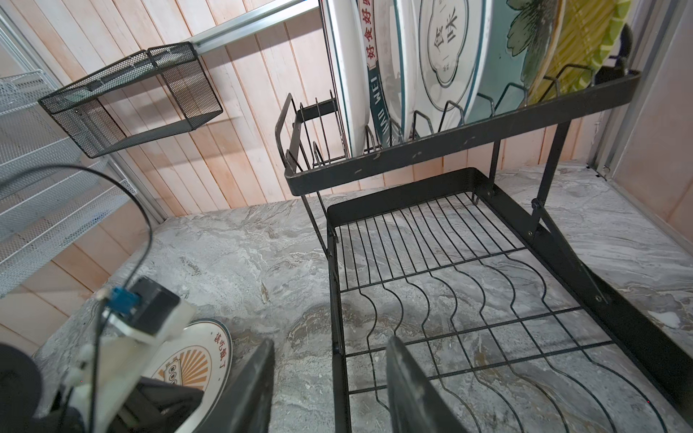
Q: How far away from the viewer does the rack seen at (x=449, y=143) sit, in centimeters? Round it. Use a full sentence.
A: Seen from the camera, the rack seen at (x=449, y=143) lies at a depth of 18 cm.
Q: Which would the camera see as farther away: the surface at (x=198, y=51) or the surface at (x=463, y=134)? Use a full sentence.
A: Between the surface at (x=463, y=134) and the surface at (x=198, y=51), the one that lies farther from the camera is the surface at (x=198, y=51).
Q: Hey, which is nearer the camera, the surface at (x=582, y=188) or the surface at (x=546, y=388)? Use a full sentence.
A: For the surface at (x=582, y=188) versus the surface at (x=546, y=388), closer to the camera is the surface at (x=546, y=388).
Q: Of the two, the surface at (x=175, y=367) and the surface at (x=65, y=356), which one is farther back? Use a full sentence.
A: As for the surface at (x=175, y=367) and the surface at (x=65, y=356), the farther away is the surface at (x=65, y=356).
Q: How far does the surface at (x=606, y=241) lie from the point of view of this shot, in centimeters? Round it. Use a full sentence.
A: The distance from the camera to the surface at (x=606, y=241) is 33 cm.
